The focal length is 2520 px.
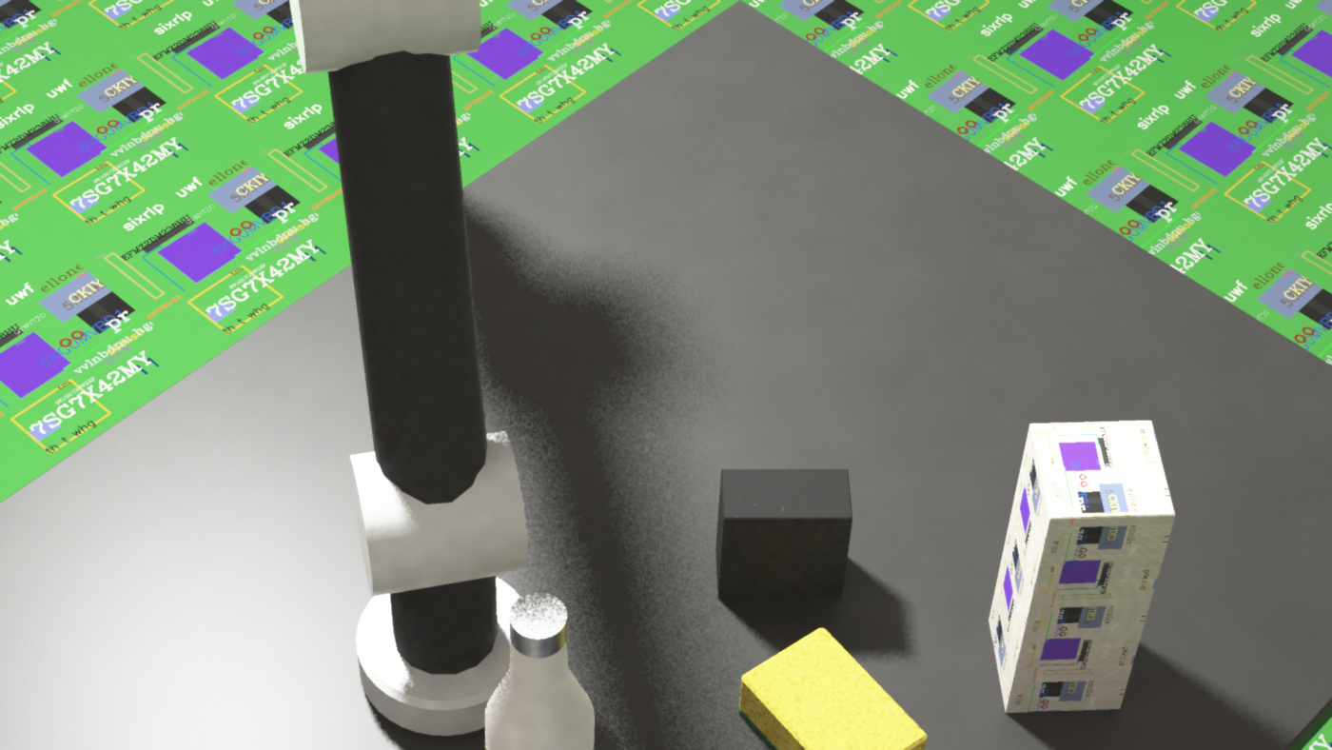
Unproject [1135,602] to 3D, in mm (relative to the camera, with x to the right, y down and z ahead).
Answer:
(275, 133, 1475)

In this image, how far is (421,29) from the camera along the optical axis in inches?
49.88

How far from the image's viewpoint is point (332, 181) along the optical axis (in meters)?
3.185

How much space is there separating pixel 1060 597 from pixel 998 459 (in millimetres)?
236

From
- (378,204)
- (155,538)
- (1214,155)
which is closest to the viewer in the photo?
(378,204)

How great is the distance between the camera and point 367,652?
1.527 metres

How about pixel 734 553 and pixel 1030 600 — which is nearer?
pixel 1030 600

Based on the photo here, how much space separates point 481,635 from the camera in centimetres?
150.7

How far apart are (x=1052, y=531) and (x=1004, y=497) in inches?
9.83

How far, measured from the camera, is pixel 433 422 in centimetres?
138.6

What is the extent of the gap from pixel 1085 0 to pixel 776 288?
1.808 meters

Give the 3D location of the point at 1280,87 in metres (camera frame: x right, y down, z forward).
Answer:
(0.819, -0.384, 3.359)

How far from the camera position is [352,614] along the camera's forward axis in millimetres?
1589

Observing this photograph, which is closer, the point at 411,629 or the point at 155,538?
the point at 411,629

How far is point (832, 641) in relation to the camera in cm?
153.7

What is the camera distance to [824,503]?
1554 mm

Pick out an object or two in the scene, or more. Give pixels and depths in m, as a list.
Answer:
- box [1079,564]: 1.444 m

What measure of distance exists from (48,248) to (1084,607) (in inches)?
75.75
